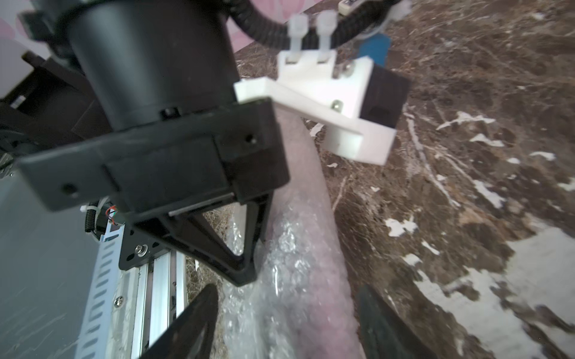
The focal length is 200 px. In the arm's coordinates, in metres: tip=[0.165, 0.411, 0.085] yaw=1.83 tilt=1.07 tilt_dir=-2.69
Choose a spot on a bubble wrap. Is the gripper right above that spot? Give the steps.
Bubble wrap: pixel (298, 272)
Where the gripper would land: (296, 297)
Offset right in the picture ≈ 0.001 m
Offset up in the picture ≈ 0.011 m
Picture right, in the arm's axes = (cos(yaw), sin(yaw)) = (cos(1.83), sin(1.83)) = (-0.256, 0.967)
Picture up, in the arm's axes = (-sin(yaw), cos(yaw)) = (-0.967, -0.256)
Move = offset right × picture right + offset up × picture up = 0.001 × (-0.256, 0.967) + 0.011 × (-0.967, -0.256) = (-0.011, -0.002) m
New position = tip + move = (0.165, 0.411) + (-0.011, -0.002) = (0.154, 0.409) m
Length of the move = √((-0.011)² + (-0.002)²) = 0.011 m
Lined up (within 0.02 m)? 0.011 < 0.02, so yes
